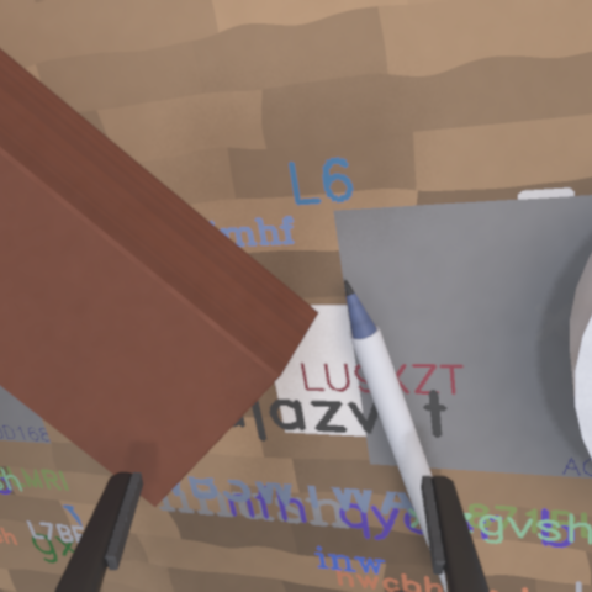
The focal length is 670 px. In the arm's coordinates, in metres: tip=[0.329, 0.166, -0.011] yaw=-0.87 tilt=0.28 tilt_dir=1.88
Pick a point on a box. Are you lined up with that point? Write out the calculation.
Box: pixel (28, 237)
Spot straight below the gripper: (329, 380)
Error right in the image ≈ -0.065 m
Error up in the image ≈ 0.050 m
Image right, in the arm's axes = (cos(yaw), sin(yaw)) = (cos(-0.87), sin(-0.87)) = (0.645, -0.764)
Image up, in the arm's axes = (-sin(yaw), cos(yaw)) = (0.764, 0.645)
Move = error right × image right + error up × image up = -0.065 × (0.645, -0.764) + 0.050 × (0.764, 0.645) = (-0.004, 0.082) m
New position = tip + move = (0.329, 0.166) + (-0.004, 0.082) = (0.325, 0.248) m
Length of the move = √((-0.004)² + 0.082²) = 0.082 m
Lined up (within 0.02 m)? 0.082 ≥ 0.02, so no
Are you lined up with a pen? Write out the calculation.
Pen: pixel (389, 402)
Spot straight below the gripper: (329, 380)
Error right in the image ≈ 0.018 m
Error up in the image ≈ 0.002 m
Image right, in the arm's axes = (cos(yaw), sin(yaw)) = (cos(-0.87), sin(-0.87)) = (0.645, -0.764)
Image up, in the arm's axes = (-sin(yaw), cos(yaw)) = (0.764, 0.645)
Move = error right × image right + error up × image up = 0.018 × (0.645, -0.764) + 0.002 × (0.764, 0.645) = (0.013, -0.012) m
New position = tip + move = (0.329, 0.166) + (0.013, -0.012) = (0.342, 0.154) m
Length of the move = √(0.013² + (-0.012)²) = 0.018 m
Lined up (within 0.02 m)? 0.018 < 0.02, so yes
